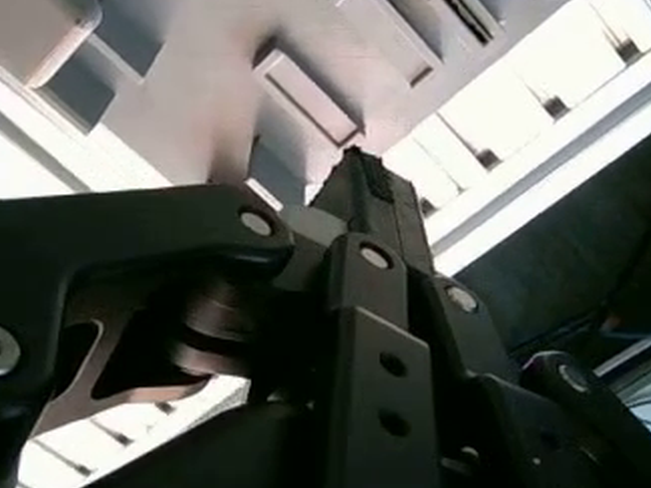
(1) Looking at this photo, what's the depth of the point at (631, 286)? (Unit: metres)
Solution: 1.358 m
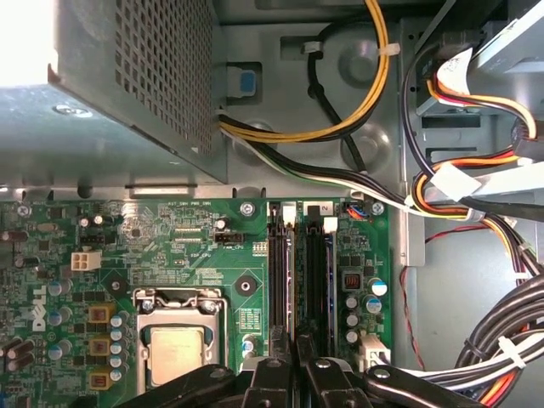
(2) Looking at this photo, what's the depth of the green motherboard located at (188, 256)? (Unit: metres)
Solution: 0.192 m
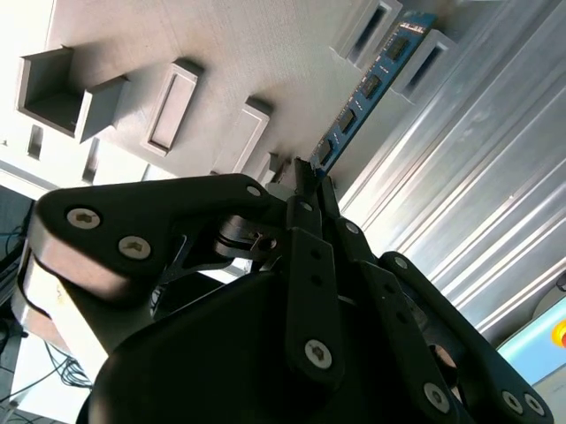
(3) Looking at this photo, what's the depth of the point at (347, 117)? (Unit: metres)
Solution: 0.156 m
